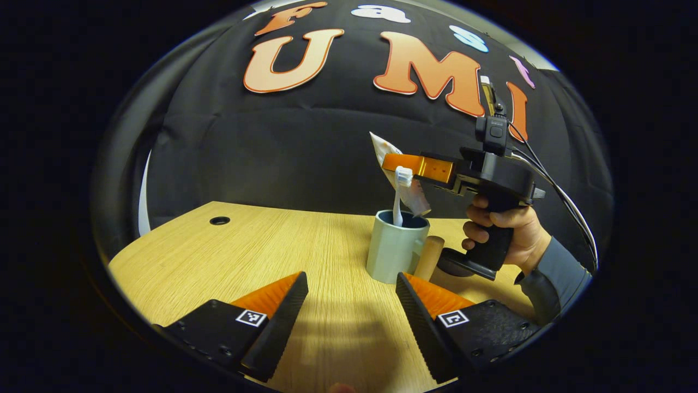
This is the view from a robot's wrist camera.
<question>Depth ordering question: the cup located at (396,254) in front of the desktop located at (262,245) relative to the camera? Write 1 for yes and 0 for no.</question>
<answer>1</answer>
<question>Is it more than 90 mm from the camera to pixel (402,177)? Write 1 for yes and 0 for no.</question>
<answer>1</answer>
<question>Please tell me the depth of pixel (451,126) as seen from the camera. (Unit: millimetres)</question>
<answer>The depth is 415 mm.</answer>
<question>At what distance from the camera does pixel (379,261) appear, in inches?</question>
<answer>Around 9 in.</answer>
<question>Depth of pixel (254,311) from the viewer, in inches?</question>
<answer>That's 3 in.</answer>
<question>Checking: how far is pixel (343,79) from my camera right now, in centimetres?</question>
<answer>The depth is 36 cm.</answer>
